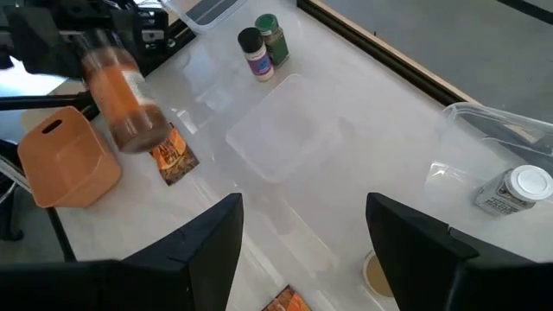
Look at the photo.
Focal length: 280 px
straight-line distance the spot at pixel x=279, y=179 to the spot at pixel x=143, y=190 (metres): 0.290
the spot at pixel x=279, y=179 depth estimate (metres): 0.531
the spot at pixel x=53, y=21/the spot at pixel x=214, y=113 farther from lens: spot at pixel x=214, y=113
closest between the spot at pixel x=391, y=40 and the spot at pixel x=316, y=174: spot at pixel x=316, y=174
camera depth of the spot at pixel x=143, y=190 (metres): 0.581
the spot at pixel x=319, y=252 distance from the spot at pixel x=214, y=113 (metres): 0.363
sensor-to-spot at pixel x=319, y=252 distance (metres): 0.469
